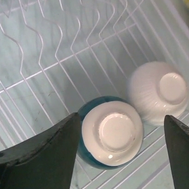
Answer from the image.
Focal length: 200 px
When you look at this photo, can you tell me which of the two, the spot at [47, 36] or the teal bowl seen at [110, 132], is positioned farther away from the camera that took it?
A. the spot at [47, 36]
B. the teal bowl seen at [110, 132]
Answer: A
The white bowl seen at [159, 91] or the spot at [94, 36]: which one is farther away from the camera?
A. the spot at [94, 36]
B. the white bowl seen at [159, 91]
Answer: A
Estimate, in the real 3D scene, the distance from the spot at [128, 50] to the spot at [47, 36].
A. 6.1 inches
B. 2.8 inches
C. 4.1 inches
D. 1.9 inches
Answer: A
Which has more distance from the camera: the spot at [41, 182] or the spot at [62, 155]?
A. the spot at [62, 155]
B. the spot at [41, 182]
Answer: A
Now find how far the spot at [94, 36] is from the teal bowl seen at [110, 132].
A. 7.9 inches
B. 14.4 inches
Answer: A
